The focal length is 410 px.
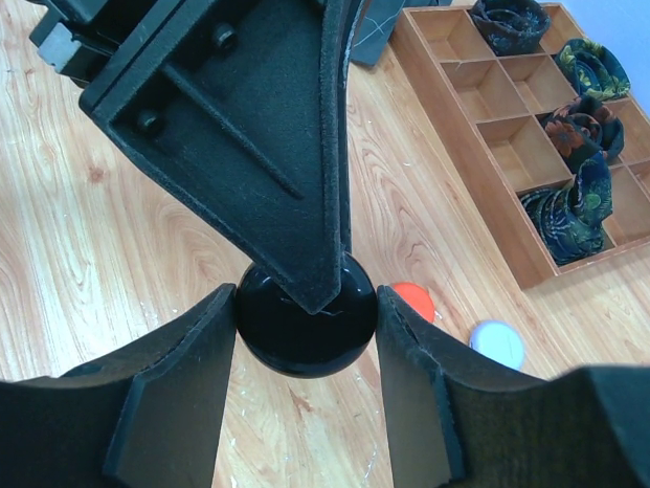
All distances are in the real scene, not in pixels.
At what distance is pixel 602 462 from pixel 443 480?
44mm

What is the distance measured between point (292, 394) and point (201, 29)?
28.1 cm

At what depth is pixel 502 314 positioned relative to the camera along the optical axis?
1.291ft

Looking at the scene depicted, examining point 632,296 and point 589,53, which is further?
point 589,53

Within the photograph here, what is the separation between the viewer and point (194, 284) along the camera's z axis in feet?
1.104

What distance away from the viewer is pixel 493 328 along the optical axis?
0.364 m

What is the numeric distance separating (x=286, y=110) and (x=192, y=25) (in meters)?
0.029

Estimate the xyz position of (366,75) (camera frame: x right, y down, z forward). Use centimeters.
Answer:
(5.0, -20.0, 48.1)

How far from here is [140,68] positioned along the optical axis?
94 mm

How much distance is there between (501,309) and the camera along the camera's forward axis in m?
0.395

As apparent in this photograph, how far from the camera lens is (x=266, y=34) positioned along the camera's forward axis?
0.336ft

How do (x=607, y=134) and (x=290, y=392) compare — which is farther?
(x=607, y=134)

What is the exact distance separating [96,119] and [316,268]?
69mm

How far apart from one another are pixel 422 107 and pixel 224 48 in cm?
41.9

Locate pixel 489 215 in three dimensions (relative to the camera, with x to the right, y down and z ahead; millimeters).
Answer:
(172, -30, 425)

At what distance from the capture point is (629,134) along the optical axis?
1.661 ft

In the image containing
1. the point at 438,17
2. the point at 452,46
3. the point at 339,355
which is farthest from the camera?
the point at 452,46

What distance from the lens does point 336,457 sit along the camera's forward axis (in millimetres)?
308

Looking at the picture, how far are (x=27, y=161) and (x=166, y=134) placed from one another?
1.050 ft

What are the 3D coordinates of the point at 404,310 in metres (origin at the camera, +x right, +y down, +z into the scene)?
(0.023, 0.019, 0.119)

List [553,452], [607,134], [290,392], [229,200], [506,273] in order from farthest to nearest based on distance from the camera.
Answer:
[607,134], [506,273], [290,392], [229,200], [553,452]

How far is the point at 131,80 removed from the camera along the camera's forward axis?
9.5 cm

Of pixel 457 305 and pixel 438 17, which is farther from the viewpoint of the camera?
pixel 438 17
